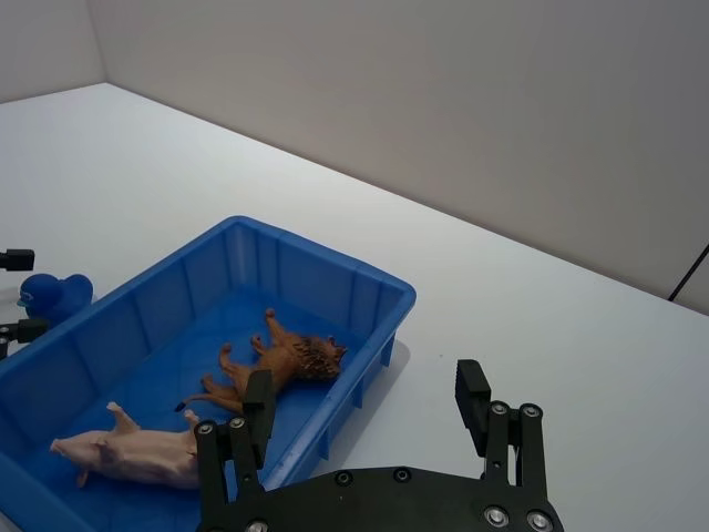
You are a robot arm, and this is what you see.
Relative to the camera, the box at (322, 249) sits at a depth of 35.6 centimetres.
The distance from the camera to the spot at (419, 433) is 31.3 centimetres.
From the viewpoint of this photo, the spot at (111, 335) is 30.2 centimetres away.
The distance of the box at (322, 249) from the spot at (173, 161) is about 36.7 centimetres.
The z-distance from the camera to the spot at (499, 206) is 52.9 centimetres.
